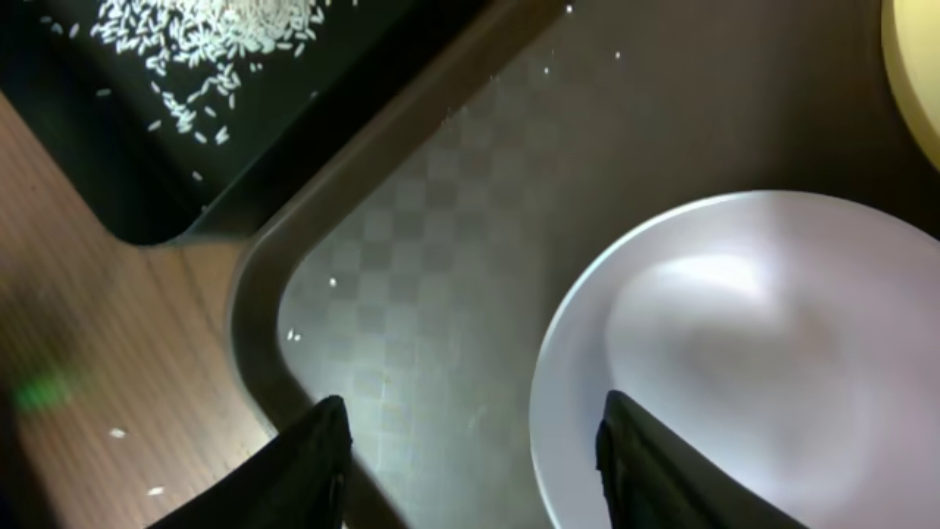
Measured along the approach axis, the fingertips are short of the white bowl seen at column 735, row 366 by 6.1 cm.
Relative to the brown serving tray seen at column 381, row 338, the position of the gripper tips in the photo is lower.
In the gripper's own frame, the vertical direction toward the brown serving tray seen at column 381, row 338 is down.
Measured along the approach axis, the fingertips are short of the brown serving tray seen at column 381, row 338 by 8.4 cm.
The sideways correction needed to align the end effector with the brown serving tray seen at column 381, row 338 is 3.3 cm left.
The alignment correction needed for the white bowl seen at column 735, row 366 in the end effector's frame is 9.1 cm right and 2.8 cm down.
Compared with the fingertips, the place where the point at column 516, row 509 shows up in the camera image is lower.
